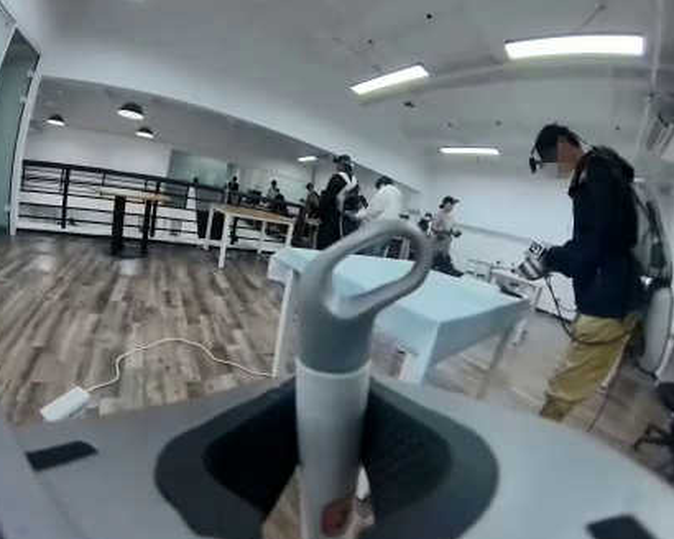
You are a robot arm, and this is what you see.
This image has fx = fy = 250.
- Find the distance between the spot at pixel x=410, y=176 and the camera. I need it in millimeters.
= 6170
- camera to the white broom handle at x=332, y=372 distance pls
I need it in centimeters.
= 7.7
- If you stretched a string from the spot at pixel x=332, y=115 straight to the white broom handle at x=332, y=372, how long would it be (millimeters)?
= 5174
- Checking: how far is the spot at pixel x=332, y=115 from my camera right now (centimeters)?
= 429.2
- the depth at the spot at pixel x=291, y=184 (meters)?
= 6.012
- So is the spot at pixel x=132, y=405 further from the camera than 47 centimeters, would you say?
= yes
